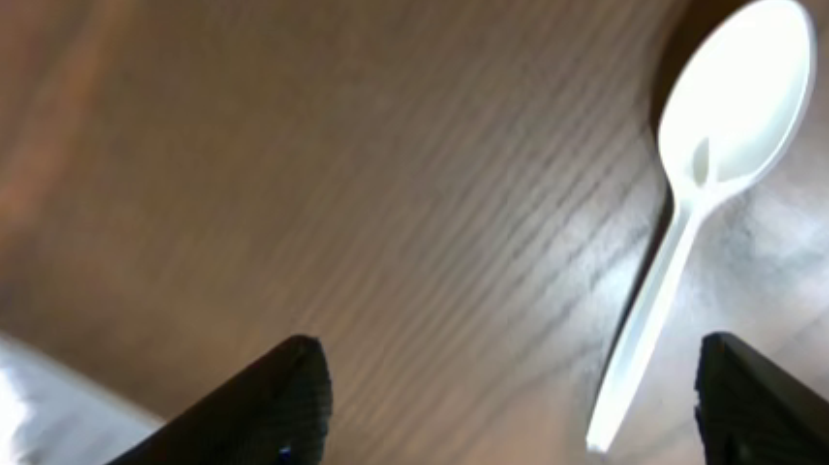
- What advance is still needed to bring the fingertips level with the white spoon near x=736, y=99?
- around 10.1 centimeters
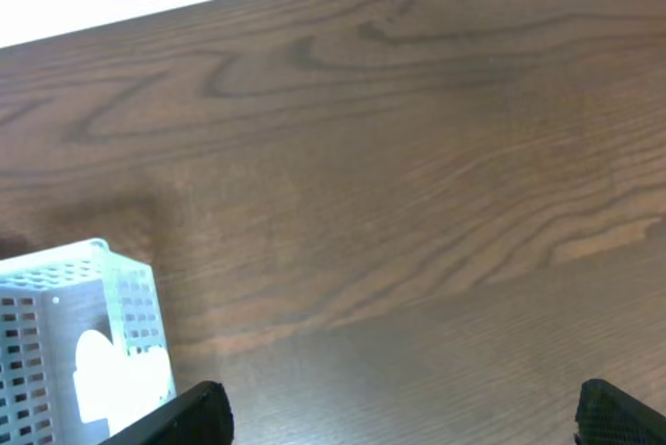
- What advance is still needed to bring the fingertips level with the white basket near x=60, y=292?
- around 28.7 centimeters
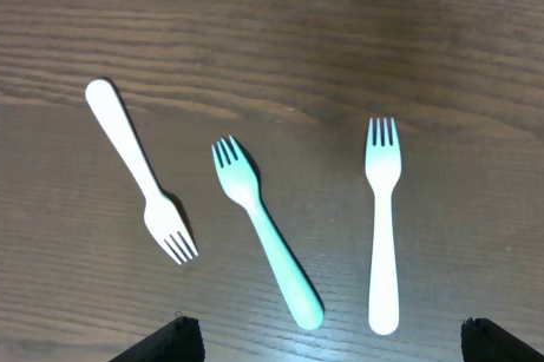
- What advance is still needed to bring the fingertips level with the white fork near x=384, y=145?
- around 19.9 centimeters
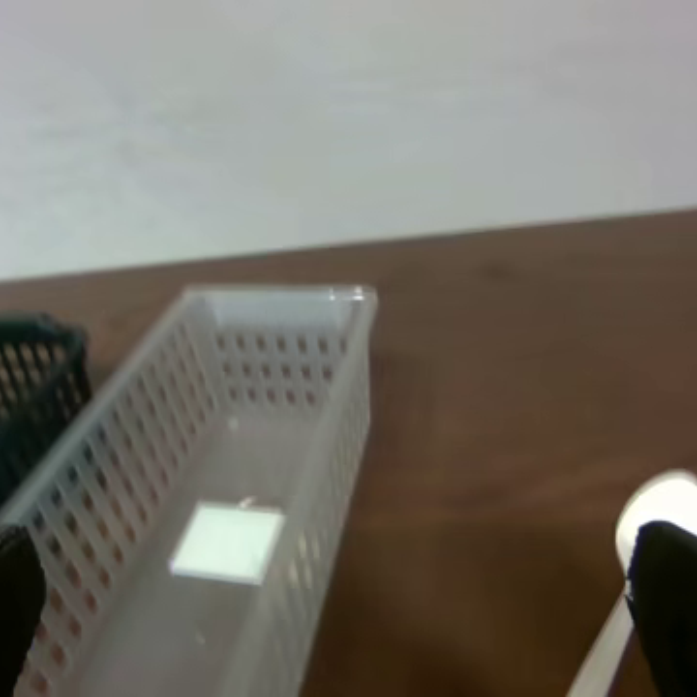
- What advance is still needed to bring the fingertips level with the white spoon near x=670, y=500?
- around 17.8 centimeters
